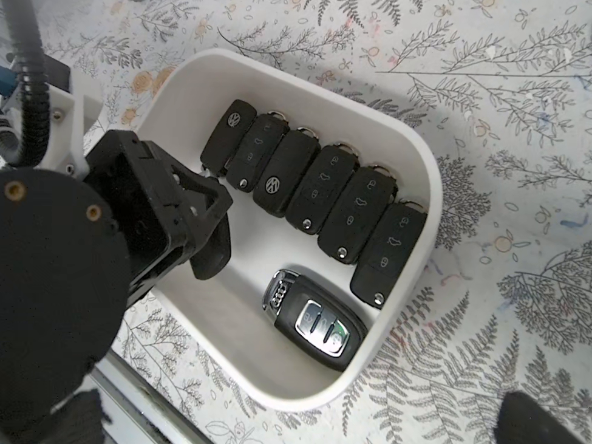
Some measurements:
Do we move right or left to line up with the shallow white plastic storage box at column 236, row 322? Left.
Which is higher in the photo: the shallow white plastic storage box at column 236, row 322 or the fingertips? The shallow white plastic storage box at column 236, row 322.
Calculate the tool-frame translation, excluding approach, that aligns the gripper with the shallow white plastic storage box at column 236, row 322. Left by 0.045 m, down by 0.120 m.
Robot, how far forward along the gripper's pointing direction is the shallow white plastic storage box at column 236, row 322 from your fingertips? ~0.150 m.
